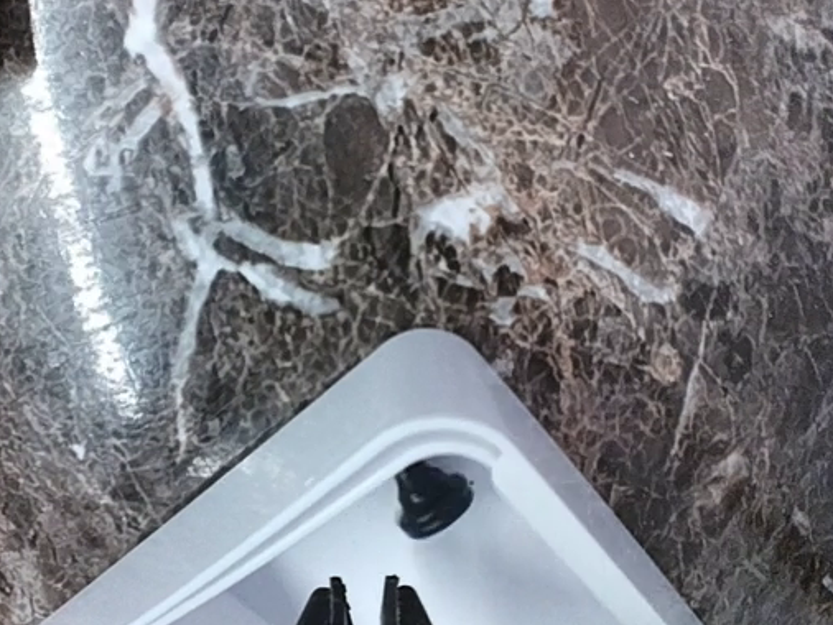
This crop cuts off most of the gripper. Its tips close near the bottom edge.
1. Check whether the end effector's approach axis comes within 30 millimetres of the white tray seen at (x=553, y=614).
no
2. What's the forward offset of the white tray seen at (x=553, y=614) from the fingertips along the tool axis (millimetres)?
15
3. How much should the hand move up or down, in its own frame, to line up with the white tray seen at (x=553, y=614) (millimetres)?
down: 27
